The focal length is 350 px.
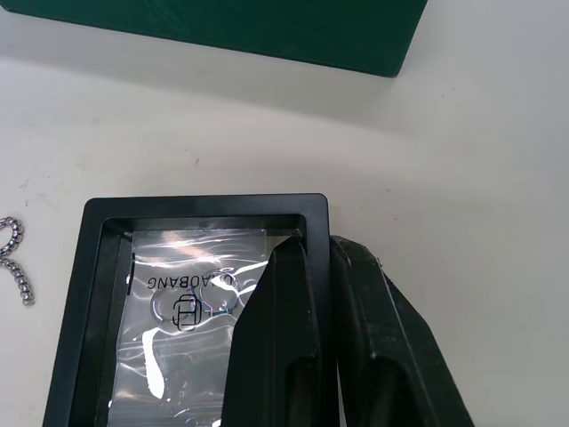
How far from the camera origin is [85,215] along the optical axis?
0.298ft

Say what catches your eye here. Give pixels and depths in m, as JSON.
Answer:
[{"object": "display case", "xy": [188, 303], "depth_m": 0.092}]

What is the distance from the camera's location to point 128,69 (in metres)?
0.137

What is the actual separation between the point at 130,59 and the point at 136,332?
0.353 ft

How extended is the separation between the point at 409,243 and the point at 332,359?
47 mm

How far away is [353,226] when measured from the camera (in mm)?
108

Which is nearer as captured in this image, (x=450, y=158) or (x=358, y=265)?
(x=358, y=265)

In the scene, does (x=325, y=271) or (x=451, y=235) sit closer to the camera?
(x=325, y=271)

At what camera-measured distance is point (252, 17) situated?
4.74 inches

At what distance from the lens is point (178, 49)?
0.139m

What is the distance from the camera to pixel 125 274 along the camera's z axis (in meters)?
0.095

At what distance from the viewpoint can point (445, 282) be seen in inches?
3.98

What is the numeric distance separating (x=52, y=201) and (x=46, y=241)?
0.014 metres

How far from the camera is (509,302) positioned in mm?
99

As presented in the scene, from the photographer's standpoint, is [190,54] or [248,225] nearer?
[248,225]

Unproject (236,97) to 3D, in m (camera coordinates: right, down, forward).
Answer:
(-0.017, -0.043, 0.128)

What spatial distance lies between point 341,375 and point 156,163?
3.58 inches

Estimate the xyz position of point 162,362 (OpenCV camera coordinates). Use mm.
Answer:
(-31, 37, 88)
